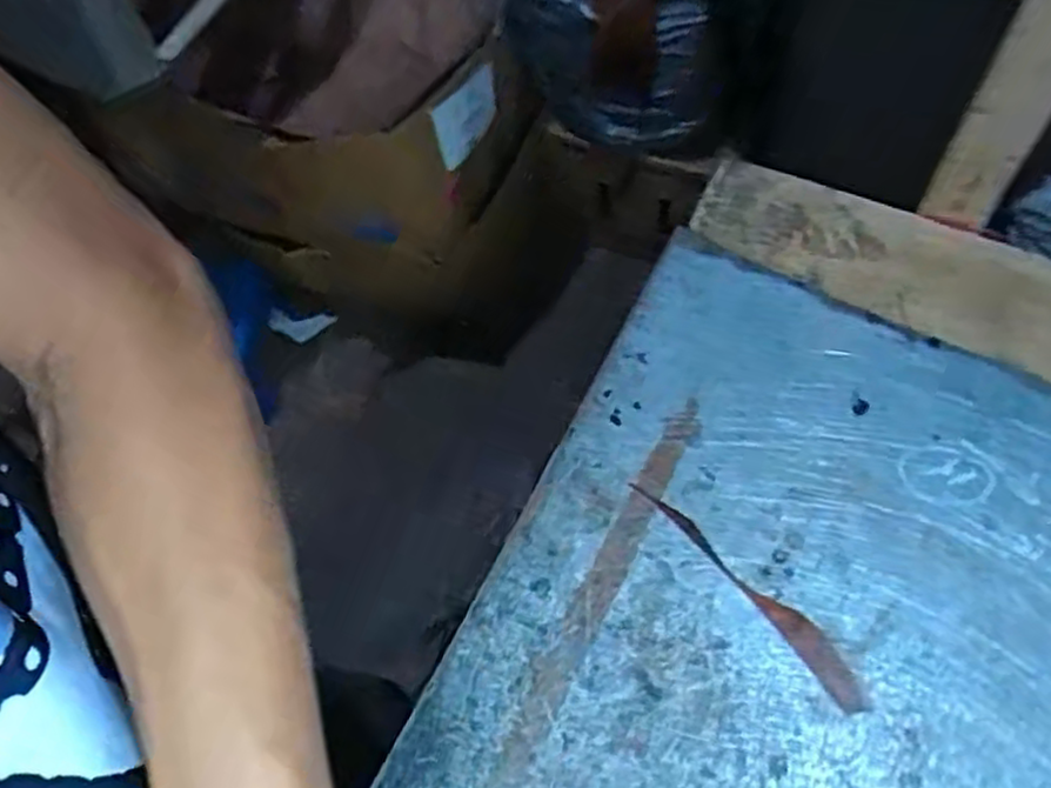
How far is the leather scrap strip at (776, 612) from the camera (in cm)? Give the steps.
Endpoints: (633, 483), (851, 713)
Real size ≈ 15.8 cm
Size in pixels = √((851 - 633)² + (713 - 483)²) = 317 px
Focal length ≈ 820 px
Depth = focal length × real size / size in pixels = 820 × 15.8 / 317 = 40.9 cm
